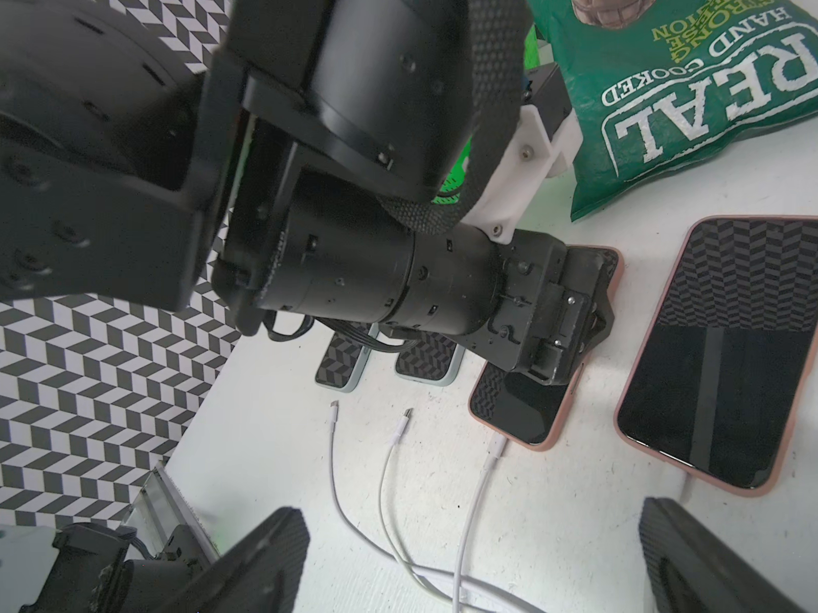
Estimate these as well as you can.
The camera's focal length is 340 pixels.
Is the larger pink-cased phone at [729, 351] further left than the gripper is?
No.
How much more must the gripper move forward for its fingers to be level with the larger pink-cased phone at [729, 351]? A rough figure will do.
Along where the gripper points, the separation between its tips and the larger pink-cased phone at [729, 351] is 93 millimetres.
